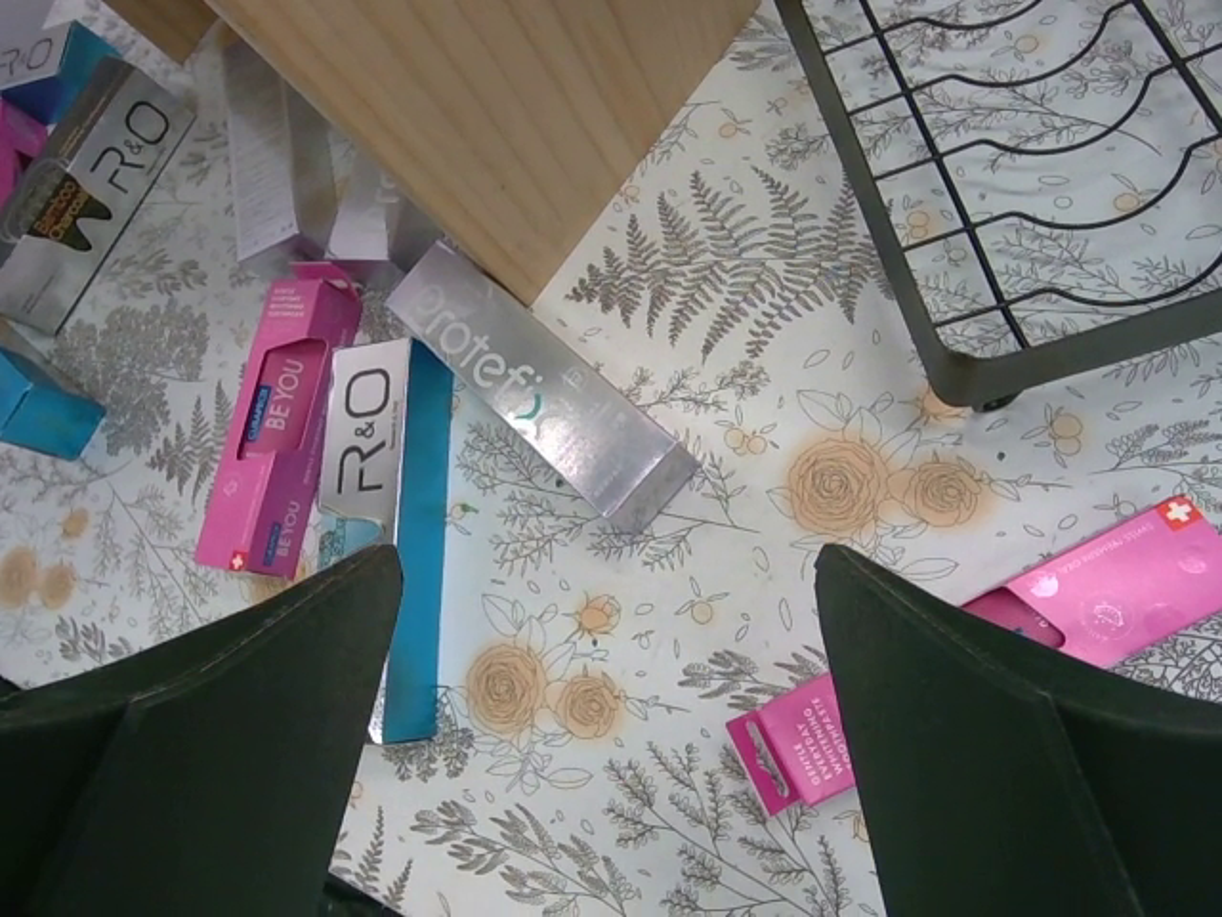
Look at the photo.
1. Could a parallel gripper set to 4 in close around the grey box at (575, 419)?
yes
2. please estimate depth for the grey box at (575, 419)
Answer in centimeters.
It's 31.8 cm away.
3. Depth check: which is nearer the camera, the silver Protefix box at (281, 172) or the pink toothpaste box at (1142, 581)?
The pink toothpaste box sits closer.
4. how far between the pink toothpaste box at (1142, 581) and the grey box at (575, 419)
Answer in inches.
Roughly 8.3 in.
